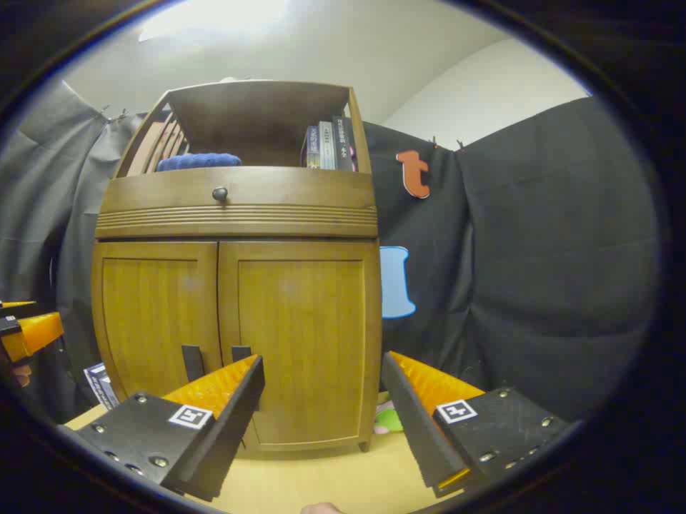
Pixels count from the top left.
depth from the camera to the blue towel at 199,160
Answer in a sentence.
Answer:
I'd say 352 mm.
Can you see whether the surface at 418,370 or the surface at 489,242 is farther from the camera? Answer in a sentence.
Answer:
The surface at 489,242 is the more distant one.
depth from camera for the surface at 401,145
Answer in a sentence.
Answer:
The camera is 1027 mm from the surface at 401,145.
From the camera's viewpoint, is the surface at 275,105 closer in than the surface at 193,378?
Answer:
No.
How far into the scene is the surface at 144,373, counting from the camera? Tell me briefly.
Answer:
Maybe 241 mm.
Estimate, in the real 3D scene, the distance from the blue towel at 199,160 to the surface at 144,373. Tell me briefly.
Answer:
approx 481 mm
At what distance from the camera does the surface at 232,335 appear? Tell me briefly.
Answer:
About 311 mm from the camera.
